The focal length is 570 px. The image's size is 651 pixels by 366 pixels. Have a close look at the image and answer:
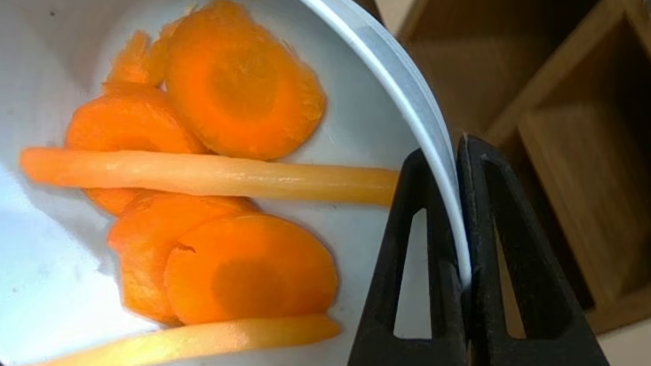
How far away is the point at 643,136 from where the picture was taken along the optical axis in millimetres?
462

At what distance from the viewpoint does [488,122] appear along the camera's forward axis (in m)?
0.627

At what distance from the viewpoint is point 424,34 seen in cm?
65.0

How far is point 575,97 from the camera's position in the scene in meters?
0.448

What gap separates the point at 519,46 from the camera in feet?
2.241

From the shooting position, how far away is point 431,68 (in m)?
0.647

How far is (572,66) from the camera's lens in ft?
1.304

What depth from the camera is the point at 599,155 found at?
44.9 centimetres

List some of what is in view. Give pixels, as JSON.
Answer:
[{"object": "white dish", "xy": [15, 232]}]
